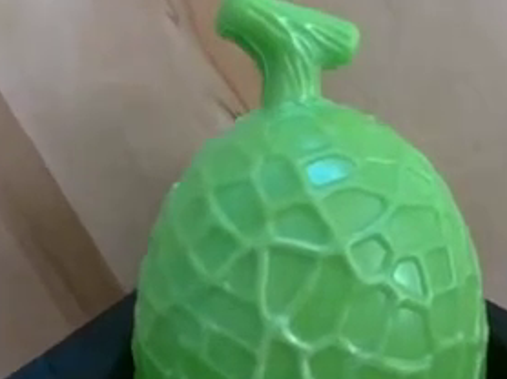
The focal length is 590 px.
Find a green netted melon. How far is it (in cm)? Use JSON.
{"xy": [310, 296], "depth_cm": 6.1}
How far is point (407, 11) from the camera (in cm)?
9.4
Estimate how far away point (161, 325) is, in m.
0.068
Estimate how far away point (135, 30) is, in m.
0.097
